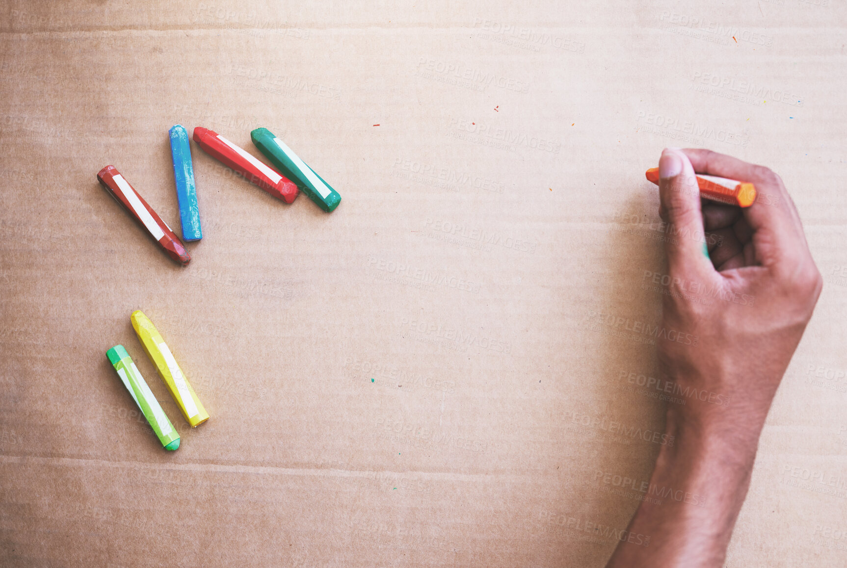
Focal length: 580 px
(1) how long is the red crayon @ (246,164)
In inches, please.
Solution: ~2.8 inches
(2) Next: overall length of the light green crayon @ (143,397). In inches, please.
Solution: ~2.7 inches
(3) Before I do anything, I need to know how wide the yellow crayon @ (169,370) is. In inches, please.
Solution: ~0.5 inches
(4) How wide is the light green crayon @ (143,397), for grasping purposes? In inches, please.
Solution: ~0.4 inches
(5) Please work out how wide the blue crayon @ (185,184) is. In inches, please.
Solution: ~0.4 inches
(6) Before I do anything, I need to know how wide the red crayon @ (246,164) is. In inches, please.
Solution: ~0.5 inches
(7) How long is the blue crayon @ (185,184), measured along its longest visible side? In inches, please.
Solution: ~2.7 inches
